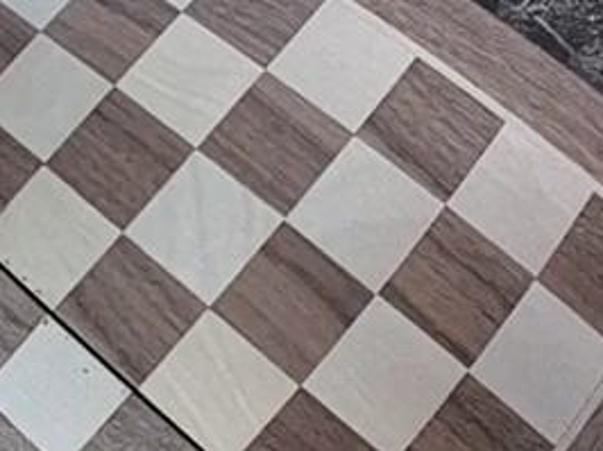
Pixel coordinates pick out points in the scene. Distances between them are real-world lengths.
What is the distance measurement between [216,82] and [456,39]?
0.07 m

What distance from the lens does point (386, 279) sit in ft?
0.65

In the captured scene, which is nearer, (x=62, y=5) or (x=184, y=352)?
(x=184, y=352)

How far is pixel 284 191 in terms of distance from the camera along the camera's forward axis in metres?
0.20

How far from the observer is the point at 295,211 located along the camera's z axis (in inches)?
7.97

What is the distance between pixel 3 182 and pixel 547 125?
152 millimetres

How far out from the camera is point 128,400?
190mm

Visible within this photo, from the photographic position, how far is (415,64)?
0.699 feet

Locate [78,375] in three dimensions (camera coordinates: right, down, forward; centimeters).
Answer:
(-5.7, 3.9, 19.2)

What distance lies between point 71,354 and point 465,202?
11.0cm

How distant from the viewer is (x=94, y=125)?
0.21m

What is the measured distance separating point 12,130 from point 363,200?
0.10 meters

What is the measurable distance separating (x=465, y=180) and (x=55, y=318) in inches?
4.51

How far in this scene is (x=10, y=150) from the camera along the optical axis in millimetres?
206

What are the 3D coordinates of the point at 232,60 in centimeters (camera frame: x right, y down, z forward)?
(-1.9, -4.6, 21.3)

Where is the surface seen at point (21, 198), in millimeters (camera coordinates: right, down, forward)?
(-76, -8, 203)

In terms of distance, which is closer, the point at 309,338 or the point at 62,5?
the point at 309,338

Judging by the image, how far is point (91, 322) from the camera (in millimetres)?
195

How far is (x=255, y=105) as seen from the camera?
210mm

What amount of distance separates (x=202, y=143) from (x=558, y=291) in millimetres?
103
